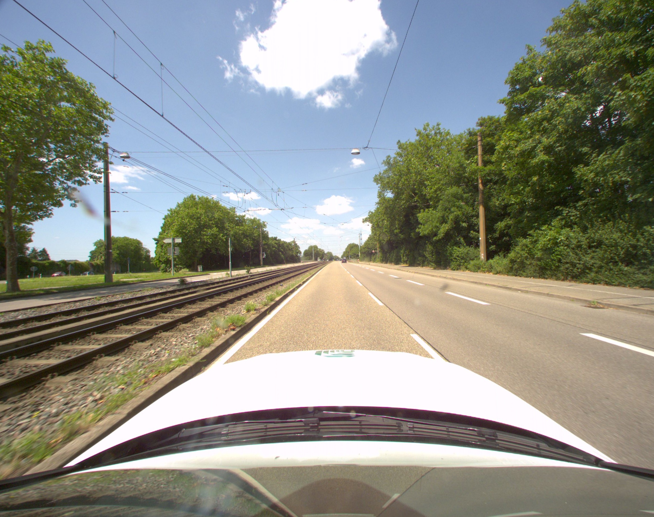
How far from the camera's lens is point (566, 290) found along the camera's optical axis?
964cm

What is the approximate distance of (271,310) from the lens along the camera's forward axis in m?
7.38

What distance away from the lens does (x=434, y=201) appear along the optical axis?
30.2m

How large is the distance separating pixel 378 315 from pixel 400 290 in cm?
509

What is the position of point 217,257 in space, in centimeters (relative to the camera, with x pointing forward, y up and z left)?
(5580, -9, 2601)

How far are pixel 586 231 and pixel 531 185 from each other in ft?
14.3

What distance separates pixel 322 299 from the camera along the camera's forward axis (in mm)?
9208

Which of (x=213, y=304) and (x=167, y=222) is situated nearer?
(x=213, y=304)

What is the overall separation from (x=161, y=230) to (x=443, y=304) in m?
66.6

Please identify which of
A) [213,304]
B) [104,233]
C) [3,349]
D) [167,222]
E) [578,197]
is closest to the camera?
[3,349]

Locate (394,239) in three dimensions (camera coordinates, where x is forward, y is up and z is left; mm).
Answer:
(45342, 3176, -11736)

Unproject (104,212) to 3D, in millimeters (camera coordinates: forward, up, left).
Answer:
(20176, 3633, 18735)

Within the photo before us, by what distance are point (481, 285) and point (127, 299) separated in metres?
17.3

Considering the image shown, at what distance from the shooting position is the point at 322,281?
16.4 metres

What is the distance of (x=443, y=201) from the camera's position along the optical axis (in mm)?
24526

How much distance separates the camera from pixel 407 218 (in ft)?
122

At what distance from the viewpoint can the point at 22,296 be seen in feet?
44.4

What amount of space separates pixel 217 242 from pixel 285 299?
5080cm

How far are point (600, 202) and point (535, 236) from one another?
3732 millimetres

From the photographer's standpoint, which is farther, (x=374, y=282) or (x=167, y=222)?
(x=167, y=222)

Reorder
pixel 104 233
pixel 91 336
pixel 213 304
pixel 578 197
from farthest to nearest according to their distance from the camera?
pixel 104 233
pixel 578 197
pixel 213 304
pixel 91 336

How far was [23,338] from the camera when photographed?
190 inches
